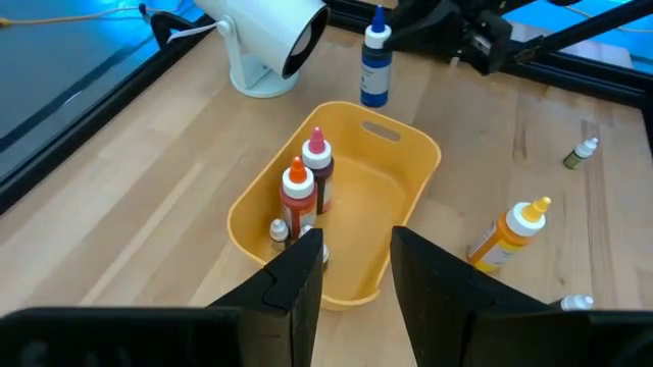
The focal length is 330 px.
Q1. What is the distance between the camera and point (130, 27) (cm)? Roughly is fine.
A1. Around 203 cm.

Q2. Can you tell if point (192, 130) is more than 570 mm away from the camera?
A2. No.

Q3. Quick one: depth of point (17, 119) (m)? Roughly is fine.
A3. Around 1.54 m.

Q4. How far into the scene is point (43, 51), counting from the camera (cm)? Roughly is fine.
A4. Around 184 cm.

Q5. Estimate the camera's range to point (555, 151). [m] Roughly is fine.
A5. Around 0.46 m.

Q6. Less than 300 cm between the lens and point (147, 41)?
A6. Yes.

